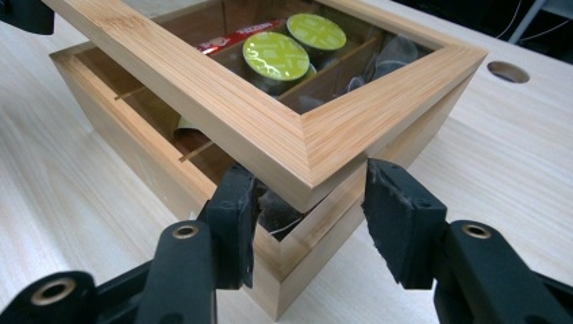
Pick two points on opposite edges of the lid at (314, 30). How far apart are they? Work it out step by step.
Actual size ≈ 5.2 cm
Edge pixels: (288, 20), (344, 43)
Size in pixels = sqrt((344 - 288)^2 + (43 - 20)^2) = 61 px
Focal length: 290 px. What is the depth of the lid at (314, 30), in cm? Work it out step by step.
Depth = focal length * actual size / size in pixels = 290 * 5.2 / 61 = 24.7 cm
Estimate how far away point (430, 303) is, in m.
0.185
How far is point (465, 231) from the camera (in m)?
0.066
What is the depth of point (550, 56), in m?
1.736
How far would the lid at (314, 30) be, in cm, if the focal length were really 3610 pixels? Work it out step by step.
Depth = focal length * actual size / size in pixels = 3610 * 5.2 / 61 = 307.7 cm
